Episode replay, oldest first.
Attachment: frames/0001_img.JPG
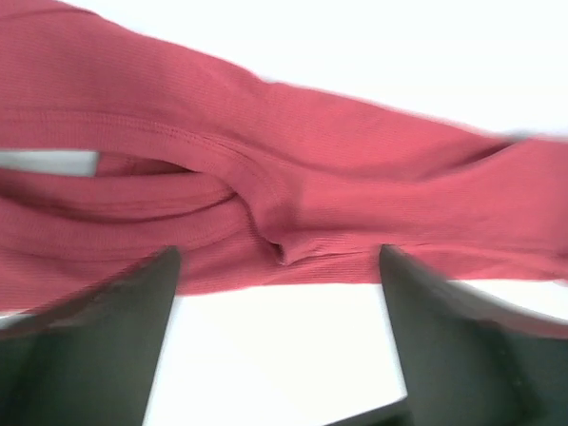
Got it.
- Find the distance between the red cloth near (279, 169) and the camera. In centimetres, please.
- 22.0 centimeters
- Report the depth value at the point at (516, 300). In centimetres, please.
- 33.1 centimeters
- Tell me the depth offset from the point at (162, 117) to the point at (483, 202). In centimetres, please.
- 10.0 centimeters
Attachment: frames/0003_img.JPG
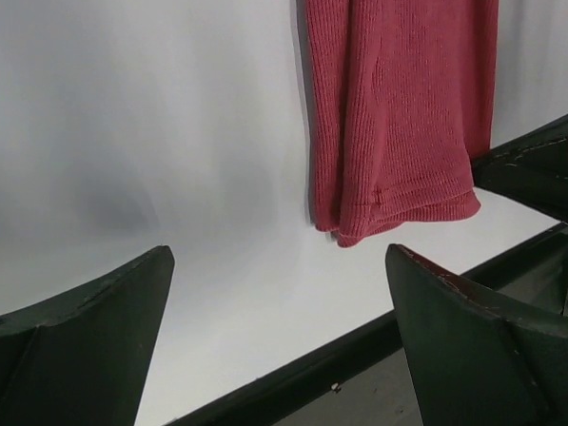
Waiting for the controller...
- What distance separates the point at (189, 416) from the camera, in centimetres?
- 20.2 centimeters
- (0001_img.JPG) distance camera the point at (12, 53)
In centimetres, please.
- 16.8 centimeters
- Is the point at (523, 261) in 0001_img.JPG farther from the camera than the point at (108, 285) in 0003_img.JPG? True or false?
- true
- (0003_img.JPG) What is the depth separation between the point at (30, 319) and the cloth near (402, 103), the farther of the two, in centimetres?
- 12.4 centimeters
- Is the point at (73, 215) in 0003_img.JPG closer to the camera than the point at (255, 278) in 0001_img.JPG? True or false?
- true
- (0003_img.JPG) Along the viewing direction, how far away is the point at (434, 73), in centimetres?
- 20.4 centimeters
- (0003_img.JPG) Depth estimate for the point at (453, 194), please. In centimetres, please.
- 22.0 centimeters
